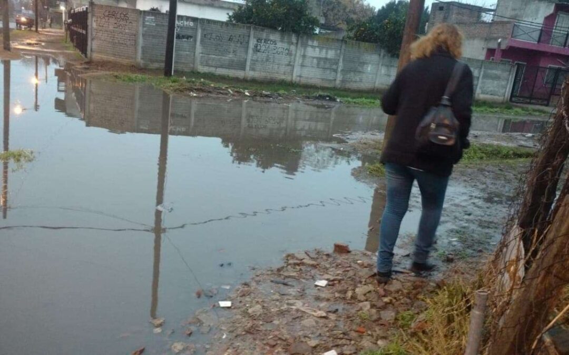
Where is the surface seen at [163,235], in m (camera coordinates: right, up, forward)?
(-1.14, -0.55, 4.52)

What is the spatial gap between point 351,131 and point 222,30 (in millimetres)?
10411

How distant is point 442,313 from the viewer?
288 centimetres

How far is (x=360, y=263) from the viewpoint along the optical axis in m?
4.22

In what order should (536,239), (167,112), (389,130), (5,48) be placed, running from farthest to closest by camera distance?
(5,48) > (167,112) > (389,130) > (536,239)

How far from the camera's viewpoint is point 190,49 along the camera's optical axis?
19.9m

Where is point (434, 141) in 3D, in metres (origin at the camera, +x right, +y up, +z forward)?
(0.99, 0.24, 3.17)

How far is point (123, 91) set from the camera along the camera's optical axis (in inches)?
532

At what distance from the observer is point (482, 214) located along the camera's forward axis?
6.11 metres

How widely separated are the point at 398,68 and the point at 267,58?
49.2 feet

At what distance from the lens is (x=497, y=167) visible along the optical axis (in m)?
8.95

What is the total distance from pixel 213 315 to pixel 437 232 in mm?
2946

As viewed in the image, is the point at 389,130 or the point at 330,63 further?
the point at 330,63

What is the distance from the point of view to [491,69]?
26766 mm

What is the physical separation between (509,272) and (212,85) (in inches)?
580

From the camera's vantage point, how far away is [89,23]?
1930 centimetres

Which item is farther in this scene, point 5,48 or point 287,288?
point 5,48

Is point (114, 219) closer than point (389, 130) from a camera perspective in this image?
Yes

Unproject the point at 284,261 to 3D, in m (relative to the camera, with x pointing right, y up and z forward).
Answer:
(0.00, -0.75, 4.28)

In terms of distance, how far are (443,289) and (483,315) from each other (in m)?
1.16

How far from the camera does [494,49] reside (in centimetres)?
3109

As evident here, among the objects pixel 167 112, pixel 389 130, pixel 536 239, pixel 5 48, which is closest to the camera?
pixel 536 239

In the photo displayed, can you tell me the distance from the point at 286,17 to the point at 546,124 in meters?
20.3
